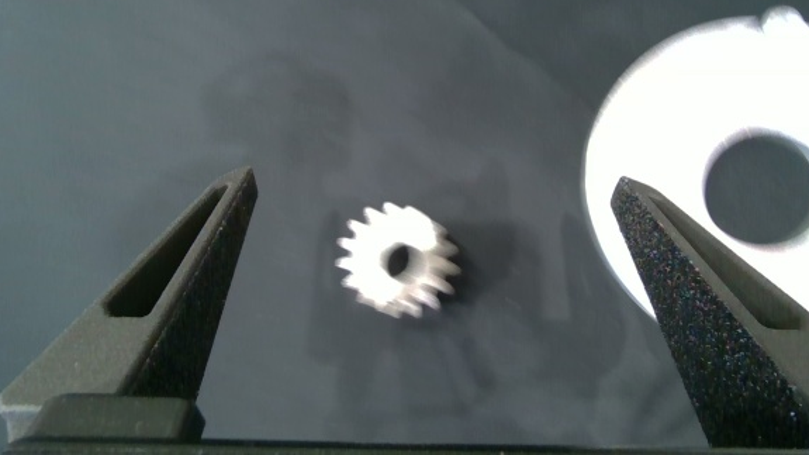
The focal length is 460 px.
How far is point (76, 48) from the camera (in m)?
0.222
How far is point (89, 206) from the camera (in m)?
0.214
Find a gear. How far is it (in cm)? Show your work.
Location: (398, 237)
Endpoints: (351, 238), (448, 283)
Apparent size = √((448 − 351)² + (283 − 238)²) = 107 px
Actual size ≈ 4.2 cm
Distance = focal length × actual size ÷ apparent size = 460 × 4.2 ÷ 107 = 18.1 cm
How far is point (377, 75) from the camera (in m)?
0.208
